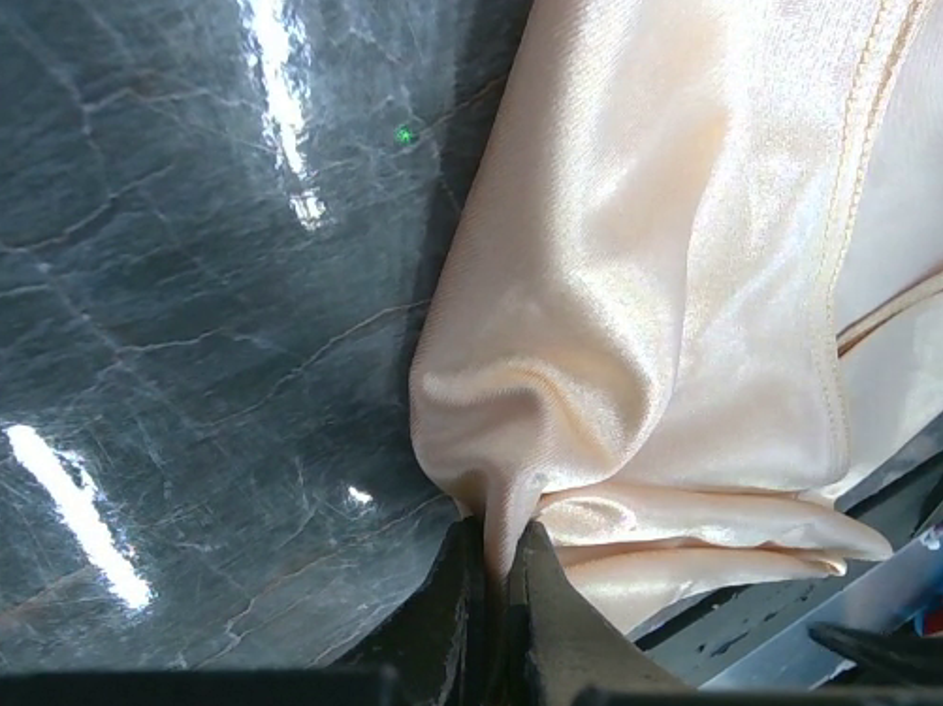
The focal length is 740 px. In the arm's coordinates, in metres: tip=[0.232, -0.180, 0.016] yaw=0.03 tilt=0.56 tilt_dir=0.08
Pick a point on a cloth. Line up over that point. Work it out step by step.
Cloth: pixel (768, 219)
Spot straight below the gripper: (473, 498)
Gap right in the image ~ 0.068 m
Gap up in the image ~ 0.044 m
Image right, in the arm's axes = (cos(yaw), sin(yaw)) = (cos(0.03), sin(0.03)) = (1.000, 0.030)
Image up, in the arm's axes = (-sin(yaw), cos(yaw)) = (-0.030, 1.000)
Move = gap right * image right + gap up * image up = 0.068 * (1.000, 0.030) + 0.044 * (-0.030, 1.000) = (0.067, 0.046) m
Target = tip + move = (0.232, -0.180) + (0.067, 0.046) = (0.299, -0.134) m
Distance to move = sqrt(0.067**2 + 0.046**2) = 0.081 m
Lined up already (within 0.02 m)? 0.081 >= 0.02, so no
